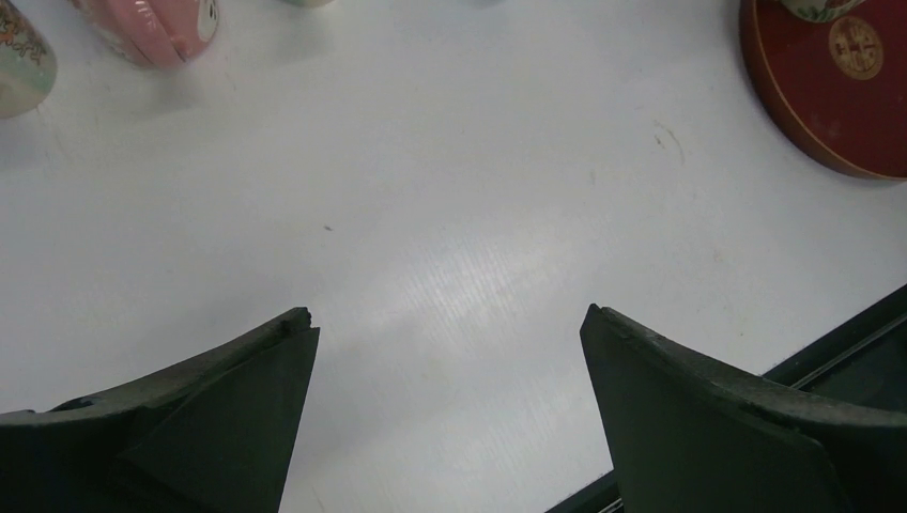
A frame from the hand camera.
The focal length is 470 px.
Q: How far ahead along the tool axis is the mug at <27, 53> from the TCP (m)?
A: 0.21 metres
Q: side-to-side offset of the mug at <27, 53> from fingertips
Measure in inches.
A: 11 inches left
